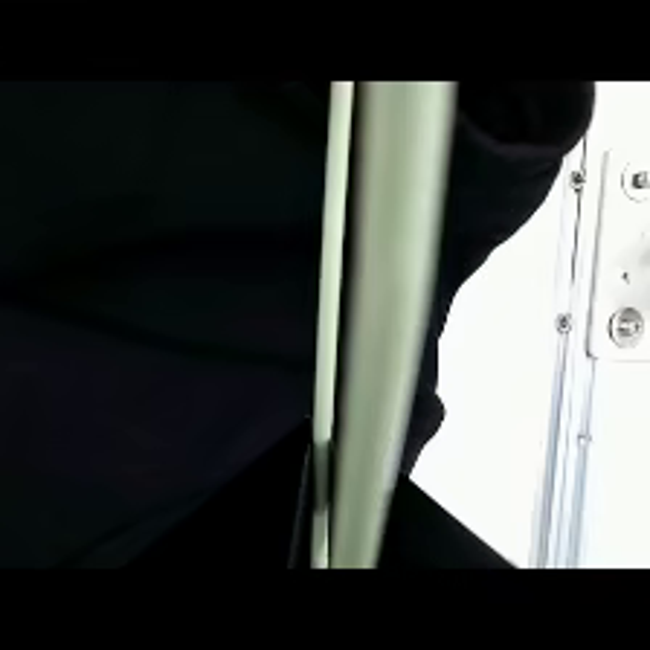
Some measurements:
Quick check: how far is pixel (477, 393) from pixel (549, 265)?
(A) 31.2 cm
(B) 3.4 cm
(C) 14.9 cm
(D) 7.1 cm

D

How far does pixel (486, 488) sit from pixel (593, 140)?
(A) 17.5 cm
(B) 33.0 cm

A

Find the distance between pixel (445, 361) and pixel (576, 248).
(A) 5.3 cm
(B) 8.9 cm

B

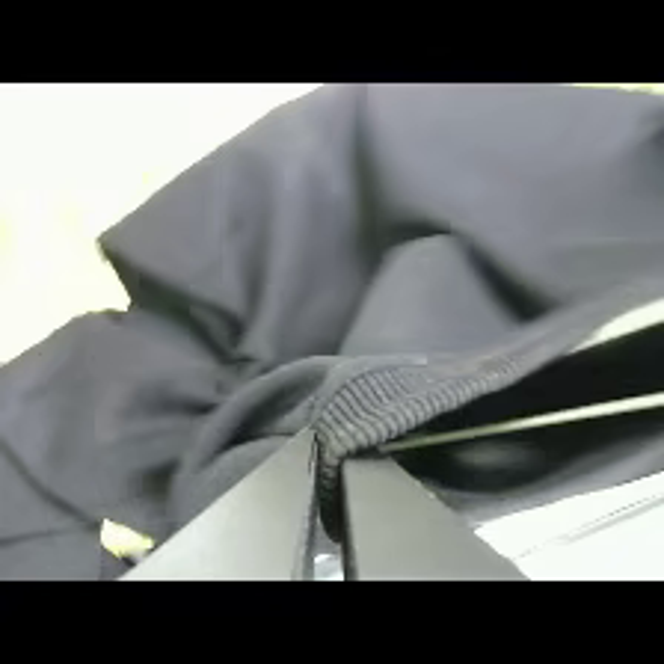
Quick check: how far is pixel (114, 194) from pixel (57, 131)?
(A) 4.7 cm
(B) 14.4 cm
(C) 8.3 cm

A

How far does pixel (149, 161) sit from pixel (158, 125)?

2.2 cm

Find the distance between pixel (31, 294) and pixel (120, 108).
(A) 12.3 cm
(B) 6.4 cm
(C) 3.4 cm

A

